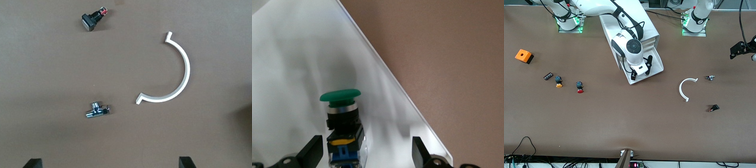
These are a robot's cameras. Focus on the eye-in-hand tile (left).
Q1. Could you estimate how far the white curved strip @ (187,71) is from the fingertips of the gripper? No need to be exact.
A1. 437 mm

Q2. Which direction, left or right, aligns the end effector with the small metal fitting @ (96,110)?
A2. left

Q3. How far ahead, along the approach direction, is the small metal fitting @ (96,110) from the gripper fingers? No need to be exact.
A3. 412 mm

